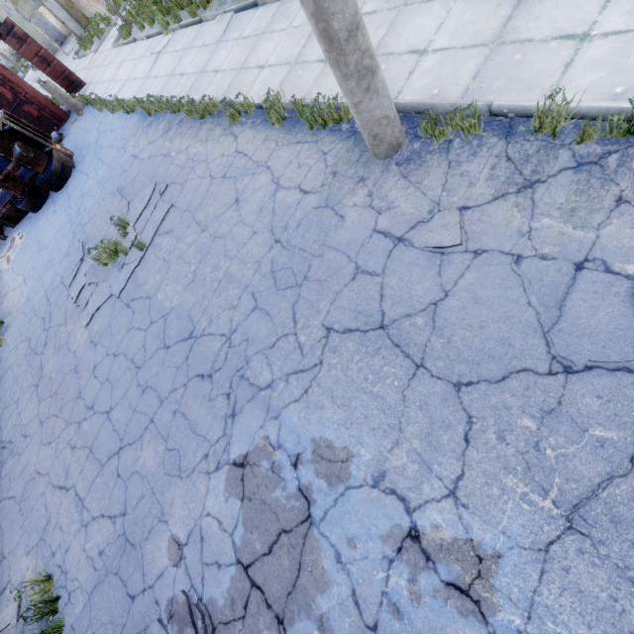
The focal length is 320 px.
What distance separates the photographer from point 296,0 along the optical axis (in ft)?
24.0

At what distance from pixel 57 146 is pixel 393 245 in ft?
46.9

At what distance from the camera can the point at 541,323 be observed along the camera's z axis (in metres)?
2.84

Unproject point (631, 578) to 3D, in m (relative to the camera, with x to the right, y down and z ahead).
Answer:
(2.07, 1.72, 2.09)

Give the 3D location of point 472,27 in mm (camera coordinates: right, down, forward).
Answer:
(2132, -3985, 4359)

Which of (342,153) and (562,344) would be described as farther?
(342,153)

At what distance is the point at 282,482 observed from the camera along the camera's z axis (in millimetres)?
3586

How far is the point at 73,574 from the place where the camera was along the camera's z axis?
15.8 feet

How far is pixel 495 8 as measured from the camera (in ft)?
13.9

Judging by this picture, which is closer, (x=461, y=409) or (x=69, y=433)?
(x=461, y=409)

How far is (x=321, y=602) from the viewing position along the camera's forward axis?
2.99 m

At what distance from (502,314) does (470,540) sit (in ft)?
6.46

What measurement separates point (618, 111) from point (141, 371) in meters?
7.15

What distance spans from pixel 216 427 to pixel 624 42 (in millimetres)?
6398

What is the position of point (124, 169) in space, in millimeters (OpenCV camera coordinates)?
(-5656, -4318, 9305)

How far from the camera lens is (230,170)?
20.8ft

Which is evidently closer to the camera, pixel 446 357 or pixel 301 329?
pixel 446 357

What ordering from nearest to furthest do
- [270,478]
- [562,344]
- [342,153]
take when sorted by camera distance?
1. [562,344]
2. [270,478]
3. [342,153]

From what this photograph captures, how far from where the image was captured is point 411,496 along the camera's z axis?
2.91 metres

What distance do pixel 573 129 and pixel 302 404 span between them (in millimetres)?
4121

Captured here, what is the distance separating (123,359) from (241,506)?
12.8ft

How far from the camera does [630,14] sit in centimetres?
335

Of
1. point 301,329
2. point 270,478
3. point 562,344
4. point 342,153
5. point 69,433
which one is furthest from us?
point 69,433
